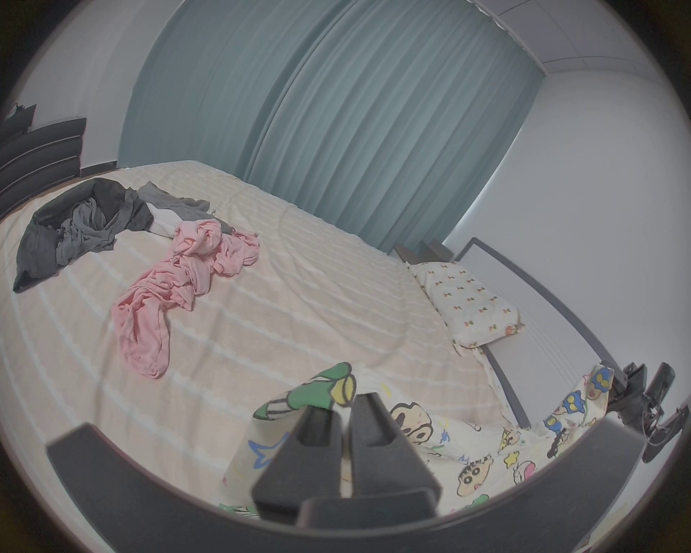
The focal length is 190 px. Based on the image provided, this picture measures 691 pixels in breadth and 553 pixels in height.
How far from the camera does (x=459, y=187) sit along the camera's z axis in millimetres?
1301

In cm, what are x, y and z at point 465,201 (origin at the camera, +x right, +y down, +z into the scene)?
(103.2, -63.6, 134.2)

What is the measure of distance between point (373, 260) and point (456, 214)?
1027 millimetres

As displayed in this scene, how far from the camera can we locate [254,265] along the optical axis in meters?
0.469

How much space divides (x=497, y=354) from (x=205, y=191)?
1561mm

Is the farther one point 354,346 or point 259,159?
point 259,159

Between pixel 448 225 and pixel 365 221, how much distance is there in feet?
2.479

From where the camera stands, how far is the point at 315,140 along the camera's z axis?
109.3cm

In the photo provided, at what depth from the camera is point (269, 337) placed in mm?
327

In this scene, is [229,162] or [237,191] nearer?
[237,191]

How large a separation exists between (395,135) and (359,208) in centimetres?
59.8

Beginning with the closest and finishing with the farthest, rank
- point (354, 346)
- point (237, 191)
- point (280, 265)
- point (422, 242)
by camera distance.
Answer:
point (354, 346) < point (280, 265) < point (237, 191) < point (422, 242)

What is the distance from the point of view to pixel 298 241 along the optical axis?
71.7cm

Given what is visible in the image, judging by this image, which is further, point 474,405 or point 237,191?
point 237,191

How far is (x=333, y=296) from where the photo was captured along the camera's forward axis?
54.3 cm

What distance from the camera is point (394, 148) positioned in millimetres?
1140

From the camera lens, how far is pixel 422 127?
1036mm

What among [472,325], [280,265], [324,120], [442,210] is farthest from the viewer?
[442,210]

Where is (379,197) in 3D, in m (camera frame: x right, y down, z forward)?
(0.258, -0.583, 1.302)

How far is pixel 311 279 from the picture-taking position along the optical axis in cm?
55.5

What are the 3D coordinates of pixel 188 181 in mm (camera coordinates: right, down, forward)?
(-697, -422, 625)

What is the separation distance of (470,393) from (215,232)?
0.873 meters

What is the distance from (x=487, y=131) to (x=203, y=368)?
2035 mm
